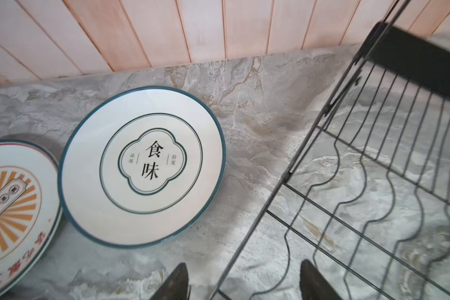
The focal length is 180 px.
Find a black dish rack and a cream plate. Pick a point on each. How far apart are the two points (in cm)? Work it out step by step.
Black dish rack: at (387, 204), depth ≈ 23.8 cm
Cream plate: at (143, 158), depth ≈ 24.9 cm
Offset across the image ≈ 32.9 cm
Depth offset = 24.9 - 23.8 = 1.1 cm
Distance = √(offset across the image² + depth offset²) = √(32.9² + 1.1²) = 32.9 cm
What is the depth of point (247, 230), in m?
0.223
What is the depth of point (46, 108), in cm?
27.2
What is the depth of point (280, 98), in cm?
28.7
